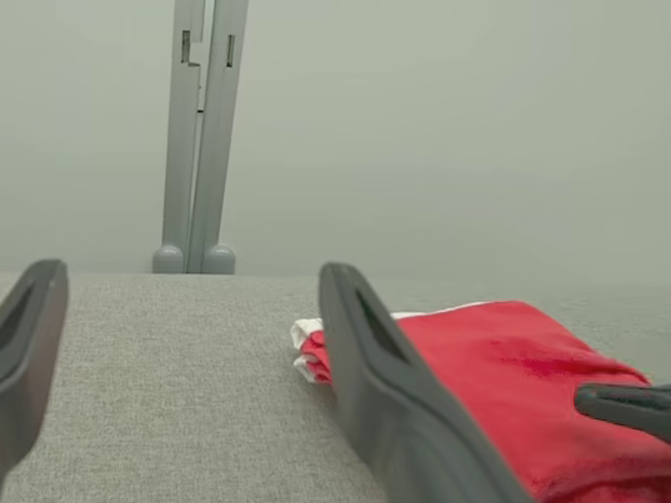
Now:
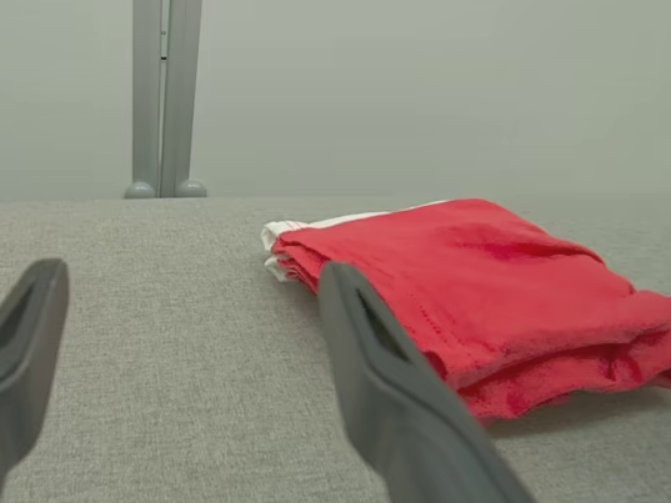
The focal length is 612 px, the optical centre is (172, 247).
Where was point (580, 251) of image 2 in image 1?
[624, 370]
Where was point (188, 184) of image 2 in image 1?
[216, 249]
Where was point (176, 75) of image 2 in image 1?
[210, 143]
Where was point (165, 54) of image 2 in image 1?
[200, 122]
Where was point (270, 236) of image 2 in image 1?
[300, 334]
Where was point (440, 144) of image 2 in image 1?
[475, 219]
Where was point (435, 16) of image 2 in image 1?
[472, 94]
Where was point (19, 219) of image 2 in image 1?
hidden
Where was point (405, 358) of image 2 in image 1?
on the gripper
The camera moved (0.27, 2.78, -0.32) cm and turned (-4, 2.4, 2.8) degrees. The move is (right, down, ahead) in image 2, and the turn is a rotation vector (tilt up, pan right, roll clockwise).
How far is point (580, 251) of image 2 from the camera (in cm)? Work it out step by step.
In image 1: (624, 370)
Lens distortion: too large to triangulate
Depth: about 31.1 cm
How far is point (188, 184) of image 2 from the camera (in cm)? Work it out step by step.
In image 1: (216, 249)
Lens distortion: small
Without the rotation = (216, 249) rotated by (4, -2.4, -2.8) degrees = (189, 205)
Parallax in y = 205 - 184 = 21 px
Pixels from centre = 205 - 247 = -42 px
Depth = (focal length * move down - pixels from centre * move ahead) / parallax = (612 * 2.78 - (-42) * (-0.32)) / 21 = (1701.36 - 13.44) / 21 = 1687.92 / 21 = 80.4 cm
